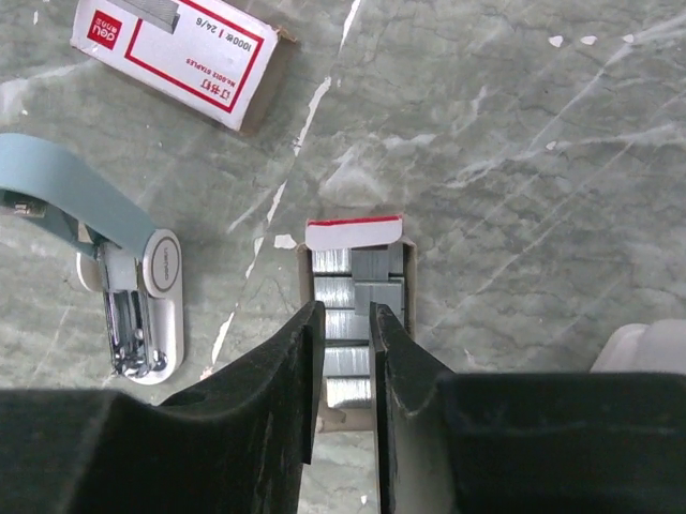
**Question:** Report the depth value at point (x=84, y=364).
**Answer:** It's about 208 mm away.

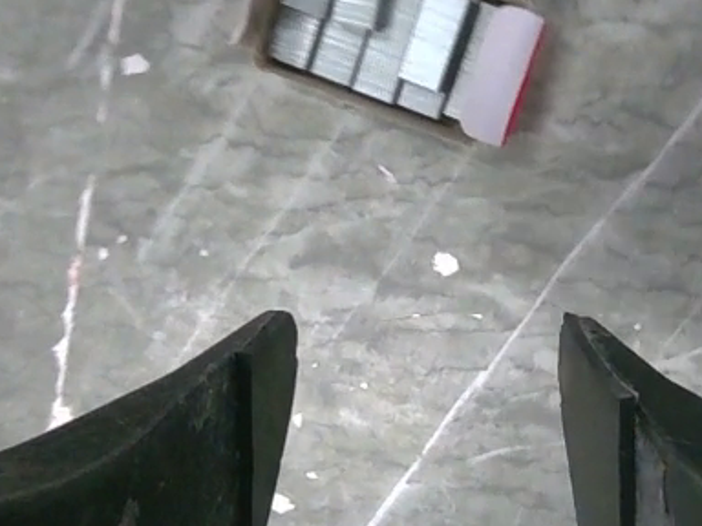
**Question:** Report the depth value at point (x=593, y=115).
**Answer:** It's about 201 mm away.

